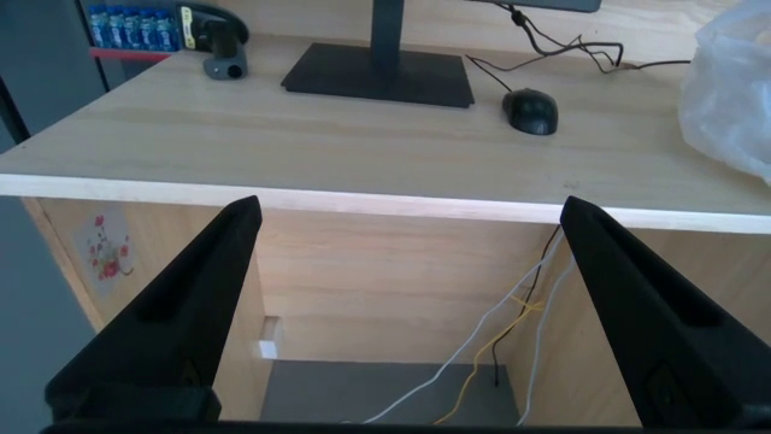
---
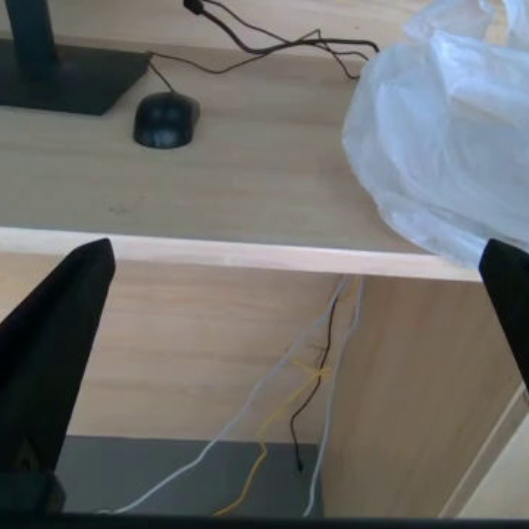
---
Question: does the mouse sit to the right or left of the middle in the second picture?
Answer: Left

